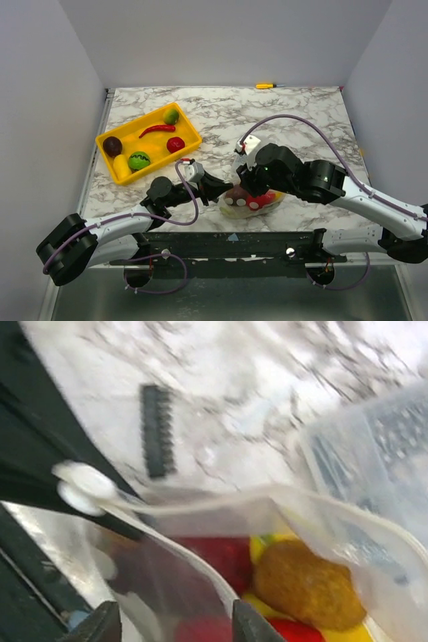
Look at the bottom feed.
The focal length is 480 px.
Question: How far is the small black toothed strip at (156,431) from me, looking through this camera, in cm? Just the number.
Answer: 39.5

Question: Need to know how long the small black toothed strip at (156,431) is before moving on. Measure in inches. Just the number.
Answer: 3.1

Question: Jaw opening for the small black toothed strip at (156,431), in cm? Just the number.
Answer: 2.6

